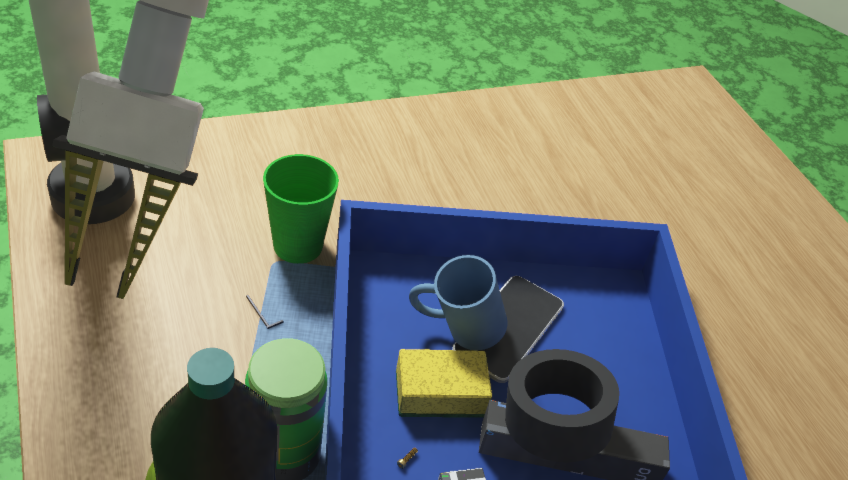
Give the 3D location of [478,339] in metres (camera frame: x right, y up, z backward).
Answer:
(0.059, -0.108, -0.974)

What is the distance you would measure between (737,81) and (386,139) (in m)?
1.862

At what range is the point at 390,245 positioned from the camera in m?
1.091

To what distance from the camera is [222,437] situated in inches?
23.46

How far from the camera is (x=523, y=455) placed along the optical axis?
2.978ft

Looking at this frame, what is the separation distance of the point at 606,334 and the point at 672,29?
2140mm

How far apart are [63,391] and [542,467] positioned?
49.4 centimetres

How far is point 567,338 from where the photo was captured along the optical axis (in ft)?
3.417

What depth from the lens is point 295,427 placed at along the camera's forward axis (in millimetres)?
793

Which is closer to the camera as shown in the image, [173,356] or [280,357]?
[280,357]

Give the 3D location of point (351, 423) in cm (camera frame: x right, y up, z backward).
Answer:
(-7.5, -19.0, -92.3)

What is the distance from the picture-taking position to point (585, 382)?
2.953 ft

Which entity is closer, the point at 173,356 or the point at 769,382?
the point at 173,356

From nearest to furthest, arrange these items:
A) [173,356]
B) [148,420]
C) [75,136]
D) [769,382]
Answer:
[75,136] < [148,420] < [173,356] < [769,382]

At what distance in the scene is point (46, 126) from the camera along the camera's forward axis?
97.6 centimetres

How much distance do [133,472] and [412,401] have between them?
279mm

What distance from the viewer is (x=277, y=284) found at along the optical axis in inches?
41.12

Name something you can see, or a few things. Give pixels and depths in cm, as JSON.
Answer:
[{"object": "cup", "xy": [298, 219], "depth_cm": 100.5}]
